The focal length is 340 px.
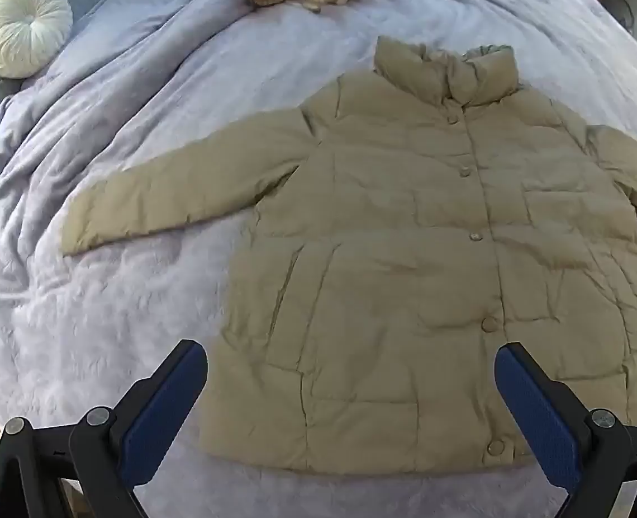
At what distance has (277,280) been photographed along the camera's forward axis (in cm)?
28.1

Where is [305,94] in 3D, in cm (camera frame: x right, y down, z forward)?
(-2.0, -20.7, 40.1)

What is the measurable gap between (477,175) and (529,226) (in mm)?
71

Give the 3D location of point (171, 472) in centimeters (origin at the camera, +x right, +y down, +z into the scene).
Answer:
(-13.6, 19.2, 24.6)

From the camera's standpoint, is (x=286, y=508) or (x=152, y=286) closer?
(x=286, y=508)

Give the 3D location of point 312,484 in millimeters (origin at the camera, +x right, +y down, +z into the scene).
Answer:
(-9, 177, 228)

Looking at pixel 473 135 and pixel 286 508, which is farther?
pixel 473 135

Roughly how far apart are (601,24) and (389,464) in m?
0.884

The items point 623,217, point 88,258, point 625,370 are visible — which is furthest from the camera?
point 88,258

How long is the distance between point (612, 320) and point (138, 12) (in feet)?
2.890

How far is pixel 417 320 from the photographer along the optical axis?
0.250 m

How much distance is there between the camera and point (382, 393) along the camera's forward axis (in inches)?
9.16

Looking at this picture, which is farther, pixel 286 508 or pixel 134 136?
pixel 134 136

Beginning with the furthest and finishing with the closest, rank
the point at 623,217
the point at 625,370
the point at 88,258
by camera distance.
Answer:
the point at 88,258 > the point at 623,217 > the point at 625,370

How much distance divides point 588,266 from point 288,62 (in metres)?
0.455

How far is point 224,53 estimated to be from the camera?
472mm

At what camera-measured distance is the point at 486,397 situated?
0.697ft

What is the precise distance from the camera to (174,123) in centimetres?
42.7

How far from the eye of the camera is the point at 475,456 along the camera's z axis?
19.8 centimetres

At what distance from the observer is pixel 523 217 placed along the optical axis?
10.66 inches

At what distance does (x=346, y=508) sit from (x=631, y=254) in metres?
0.353

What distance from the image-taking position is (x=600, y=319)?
0.219 metres

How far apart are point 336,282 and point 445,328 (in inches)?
3.61
